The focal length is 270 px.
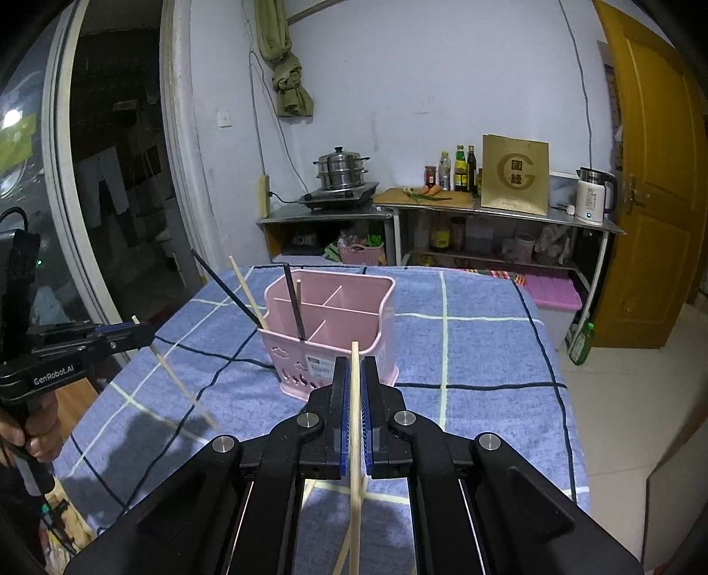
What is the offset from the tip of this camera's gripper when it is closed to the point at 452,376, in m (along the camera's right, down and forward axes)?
(0.132, 0.070, 0.206)

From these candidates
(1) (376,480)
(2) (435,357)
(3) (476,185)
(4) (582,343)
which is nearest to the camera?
(1) (376,480)

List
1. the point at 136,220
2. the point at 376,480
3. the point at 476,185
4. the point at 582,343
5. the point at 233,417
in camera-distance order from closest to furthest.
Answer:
1. the point at 376,480
2. the point at 233,417
3. the point at 582,343
4. the point at 476,185
5. the point at 136,220

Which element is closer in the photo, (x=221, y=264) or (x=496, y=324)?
(x=496, y=324)

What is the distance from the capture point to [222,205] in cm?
115.2

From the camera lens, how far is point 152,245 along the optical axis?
2774mm

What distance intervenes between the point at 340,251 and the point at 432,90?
105.5 cm

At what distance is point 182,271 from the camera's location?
6.161ft

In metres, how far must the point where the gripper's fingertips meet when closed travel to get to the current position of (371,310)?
0.206

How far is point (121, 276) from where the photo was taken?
2.468 metres

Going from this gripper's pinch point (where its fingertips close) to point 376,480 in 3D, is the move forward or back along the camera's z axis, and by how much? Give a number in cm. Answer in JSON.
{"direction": "forward", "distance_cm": 10.0}

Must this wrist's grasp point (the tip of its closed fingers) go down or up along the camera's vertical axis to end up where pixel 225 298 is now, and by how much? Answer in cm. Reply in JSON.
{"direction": "up", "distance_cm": 3.2}

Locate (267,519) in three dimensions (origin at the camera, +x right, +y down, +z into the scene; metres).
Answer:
(-0.018, 0.048, 0.042)

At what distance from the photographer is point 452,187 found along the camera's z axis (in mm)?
1356

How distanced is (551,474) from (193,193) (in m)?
1.454

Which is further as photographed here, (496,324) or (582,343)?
(582,343)

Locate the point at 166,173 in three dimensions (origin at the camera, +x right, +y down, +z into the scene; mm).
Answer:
(-1983, -1325, 2189)

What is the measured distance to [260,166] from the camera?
1.311 metres

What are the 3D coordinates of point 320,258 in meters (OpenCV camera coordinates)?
(-0.172, -0.205, 1.454)

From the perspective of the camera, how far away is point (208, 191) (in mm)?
1070

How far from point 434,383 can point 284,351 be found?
19.2 centimetres

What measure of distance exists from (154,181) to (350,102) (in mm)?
2432

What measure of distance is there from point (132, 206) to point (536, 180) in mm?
3644

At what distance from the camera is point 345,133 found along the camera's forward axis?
144.1 cm

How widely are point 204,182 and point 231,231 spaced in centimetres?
29.6

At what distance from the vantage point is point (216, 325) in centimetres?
50.5

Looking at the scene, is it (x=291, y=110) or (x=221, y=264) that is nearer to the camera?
(x=221, y=264)
